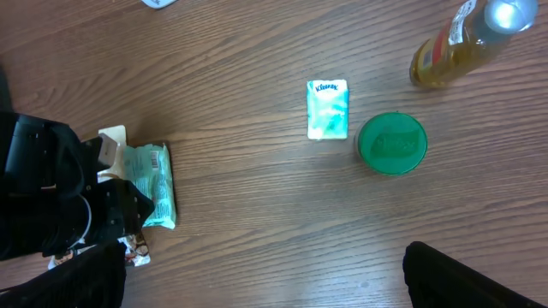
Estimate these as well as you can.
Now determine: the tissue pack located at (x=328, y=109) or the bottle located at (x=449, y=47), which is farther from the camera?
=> tissue pack
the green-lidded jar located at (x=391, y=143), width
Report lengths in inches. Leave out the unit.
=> 2.7
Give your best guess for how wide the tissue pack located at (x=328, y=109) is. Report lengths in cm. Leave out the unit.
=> 5.1
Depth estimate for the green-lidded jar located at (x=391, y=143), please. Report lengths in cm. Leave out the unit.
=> 28.3
